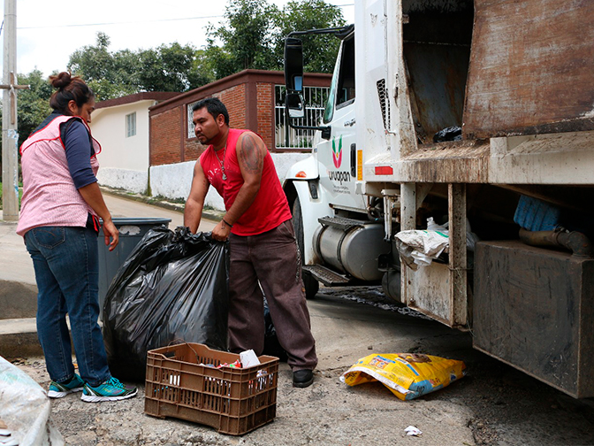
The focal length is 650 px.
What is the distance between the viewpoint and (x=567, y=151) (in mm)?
2459

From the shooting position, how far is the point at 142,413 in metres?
3.27

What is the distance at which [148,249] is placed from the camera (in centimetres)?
361

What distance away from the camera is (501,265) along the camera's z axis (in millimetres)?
2928

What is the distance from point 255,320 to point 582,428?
1.84 meters

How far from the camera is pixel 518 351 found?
281 centimetres

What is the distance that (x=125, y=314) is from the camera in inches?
138

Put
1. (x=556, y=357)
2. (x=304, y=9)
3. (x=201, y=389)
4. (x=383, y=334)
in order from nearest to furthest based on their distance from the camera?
(x=556, y=357), (x=201, y=389), (x=383, y=334), (x=304, y=9)

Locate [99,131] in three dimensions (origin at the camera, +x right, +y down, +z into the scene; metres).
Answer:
(-8.62, -3.99, 28.19)

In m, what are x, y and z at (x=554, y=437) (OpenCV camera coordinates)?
(1.18, 0.98, 3.04)

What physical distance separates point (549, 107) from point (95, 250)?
7.51ft

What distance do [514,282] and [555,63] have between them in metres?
0.98

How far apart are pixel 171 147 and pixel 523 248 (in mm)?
18150

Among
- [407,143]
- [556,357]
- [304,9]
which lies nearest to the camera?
[556,357]

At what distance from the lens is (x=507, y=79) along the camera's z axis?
8.16 feet

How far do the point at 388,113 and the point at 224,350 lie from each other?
176 centimetres

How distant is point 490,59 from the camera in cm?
259

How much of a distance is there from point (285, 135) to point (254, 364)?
12.9m

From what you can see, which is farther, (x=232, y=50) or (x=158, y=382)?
(x=232, y=50)

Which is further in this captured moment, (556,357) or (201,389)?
(201,389)

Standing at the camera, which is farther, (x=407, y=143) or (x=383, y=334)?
(x=383, y=334)

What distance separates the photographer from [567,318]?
98.6 inches

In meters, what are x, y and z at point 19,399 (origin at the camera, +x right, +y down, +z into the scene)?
(-1.14, 0.72, 2.62)
